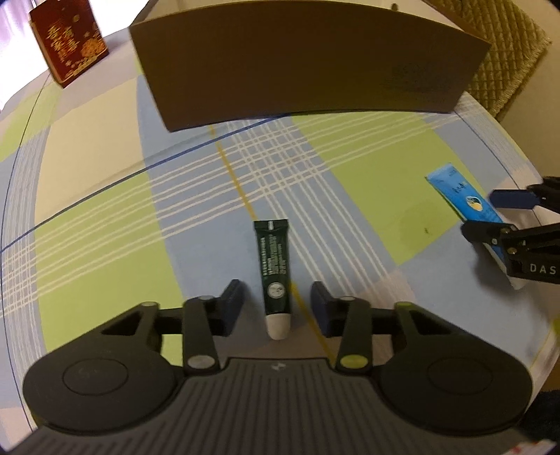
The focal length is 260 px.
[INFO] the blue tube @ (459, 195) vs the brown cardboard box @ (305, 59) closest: brown cardboard box
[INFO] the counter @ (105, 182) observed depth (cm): 18.8
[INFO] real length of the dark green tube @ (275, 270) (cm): 7.3
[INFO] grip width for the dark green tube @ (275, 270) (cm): 1.7
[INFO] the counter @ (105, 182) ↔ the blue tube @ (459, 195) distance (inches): 12.4
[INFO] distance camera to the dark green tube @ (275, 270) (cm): 14.9
